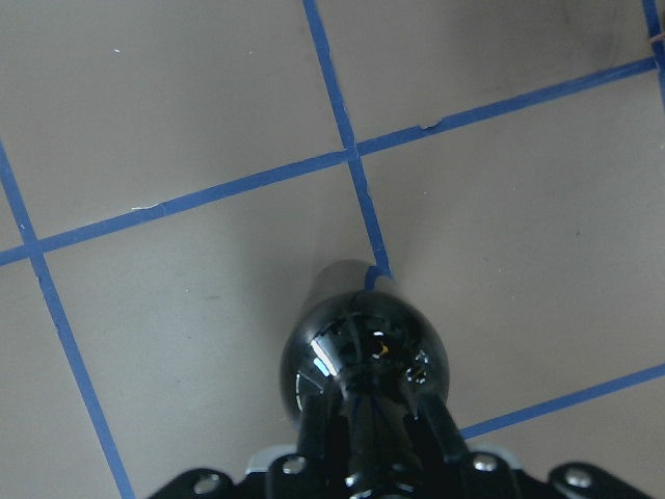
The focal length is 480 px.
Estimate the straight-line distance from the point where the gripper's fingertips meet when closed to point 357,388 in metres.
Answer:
0.01

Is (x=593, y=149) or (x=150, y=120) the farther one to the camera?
(x=593, y=149)

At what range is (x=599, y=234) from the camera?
0.38 metres

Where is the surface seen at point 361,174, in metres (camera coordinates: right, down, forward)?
(0.018, -0.055, 0.357)

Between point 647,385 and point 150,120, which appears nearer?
point 150,120

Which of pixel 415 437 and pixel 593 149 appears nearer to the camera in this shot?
pixel 415 437

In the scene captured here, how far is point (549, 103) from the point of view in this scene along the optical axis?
360 mm

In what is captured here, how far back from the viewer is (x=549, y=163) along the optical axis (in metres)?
0.37

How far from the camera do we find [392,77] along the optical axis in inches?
13.80

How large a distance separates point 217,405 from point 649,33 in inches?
17.05

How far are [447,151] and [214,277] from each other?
0.20m

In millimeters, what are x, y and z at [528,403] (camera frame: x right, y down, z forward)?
(155, 126, 388)

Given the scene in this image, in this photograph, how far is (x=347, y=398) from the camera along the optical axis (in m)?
0.16

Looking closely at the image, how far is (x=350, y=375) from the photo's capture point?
179mm

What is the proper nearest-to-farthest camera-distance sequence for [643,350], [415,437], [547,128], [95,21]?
[415,437]
[95,21]
[547,128]
[643,350]

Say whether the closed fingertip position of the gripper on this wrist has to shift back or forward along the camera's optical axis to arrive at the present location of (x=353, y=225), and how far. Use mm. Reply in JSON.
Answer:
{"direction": "forward", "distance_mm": 201}

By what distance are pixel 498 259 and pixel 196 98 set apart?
0.26 metres

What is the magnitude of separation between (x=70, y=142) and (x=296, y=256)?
7.10 inches

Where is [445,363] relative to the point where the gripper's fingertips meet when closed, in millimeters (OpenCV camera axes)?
(36, -8, 52)

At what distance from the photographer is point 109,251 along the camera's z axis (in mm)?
353

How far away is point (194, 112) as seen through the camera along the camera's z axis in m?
0.34

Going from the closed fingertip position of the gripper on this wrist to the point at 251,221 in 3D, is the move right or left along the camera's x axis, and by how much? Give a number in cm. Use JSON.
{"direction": "left", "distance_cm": 7.5}

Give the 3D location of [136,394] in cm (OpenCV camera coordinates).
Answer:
(-15.3, 11.2, 36.7)

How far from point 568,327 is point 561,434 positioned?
0.294ft

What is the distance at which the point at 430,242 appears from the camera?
367 mm

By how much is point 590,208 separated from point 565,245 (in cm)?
3.4

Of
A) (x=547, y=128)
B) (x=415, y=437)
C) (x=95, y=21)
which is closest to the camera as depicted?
(x=415, y=437)
